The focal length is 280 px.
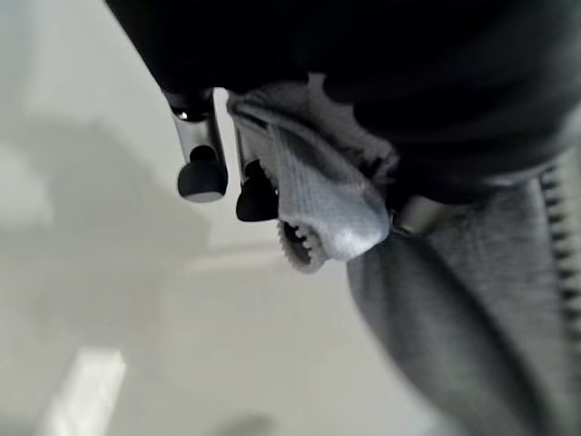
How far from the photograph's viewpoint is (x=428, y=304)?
10.8 cm

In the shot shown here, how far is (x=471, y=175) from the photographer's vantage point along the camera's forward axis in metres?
0.068

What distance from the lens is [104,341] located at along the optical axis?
47.9 centimetres

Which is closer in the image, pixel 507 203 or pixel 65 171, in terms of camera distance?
pixel 507 203

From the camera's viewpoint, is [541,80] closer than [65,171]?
Yes

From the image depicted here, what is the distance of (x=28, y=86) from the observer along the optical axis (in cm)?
30.5

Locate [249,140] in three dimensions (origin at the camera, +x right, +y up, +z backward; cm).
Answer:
(-1.7, 3.3, -10.0)

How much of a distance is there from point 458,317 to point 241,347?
40.3 centimetres

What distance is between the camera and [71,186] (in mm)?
442

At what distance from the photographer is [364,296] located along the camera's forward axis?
12.0 cm

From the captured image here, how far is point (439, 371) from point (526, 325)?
0.033m

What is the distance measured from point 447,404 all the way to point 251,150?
118mm

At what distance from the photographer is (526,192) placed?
3.33 inches

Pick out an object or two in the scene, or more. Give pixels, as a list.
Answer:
- ribbed hem (318, 219)

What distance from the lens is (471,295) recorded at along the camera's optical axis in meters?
0.103

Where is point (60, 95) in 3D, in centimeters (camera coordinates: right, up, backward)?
(-26.1, 15.3, -31.4)

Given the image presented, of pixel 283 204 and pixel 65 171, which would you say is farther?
pixel 65 171

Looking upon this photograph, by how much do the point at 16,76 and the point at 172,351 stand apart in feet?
1.319
